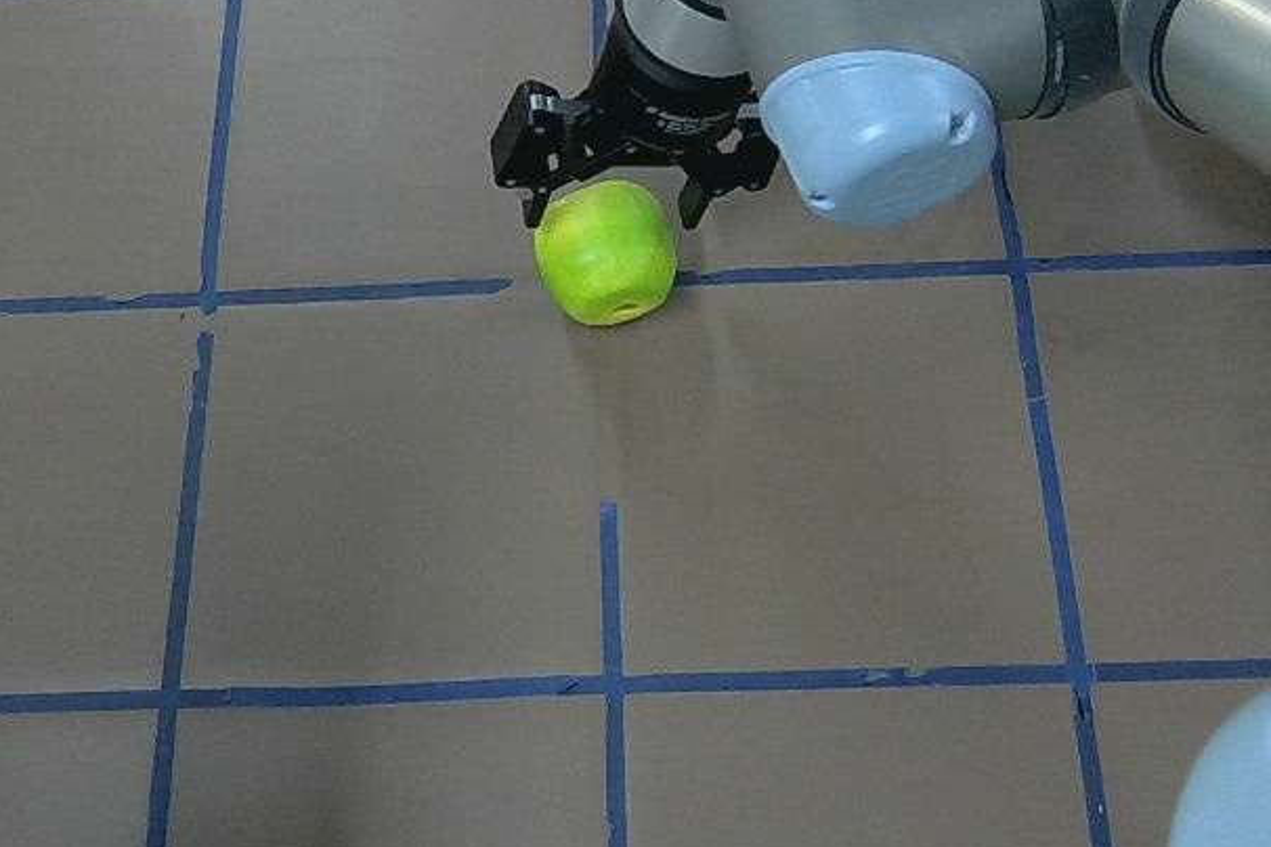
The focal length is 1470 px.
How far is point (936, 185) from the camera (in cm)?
54.5
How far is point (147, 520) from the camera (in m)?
0.838
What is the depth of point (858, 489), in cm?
82.7
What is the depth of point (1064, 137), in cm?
90.8
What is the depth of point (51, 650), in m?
0.808
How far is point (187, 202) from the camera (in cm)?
92.1
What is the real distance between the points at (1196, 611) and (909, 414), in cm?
18.2
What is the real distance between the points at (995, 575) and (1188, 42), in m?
0.385
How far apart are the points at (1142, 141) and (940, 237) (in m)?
0.145
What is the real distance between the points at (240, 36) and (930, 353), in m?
0.495
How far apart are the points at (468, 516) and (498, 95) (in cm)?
28.0
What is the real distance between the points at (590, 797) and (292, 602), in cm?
19.4
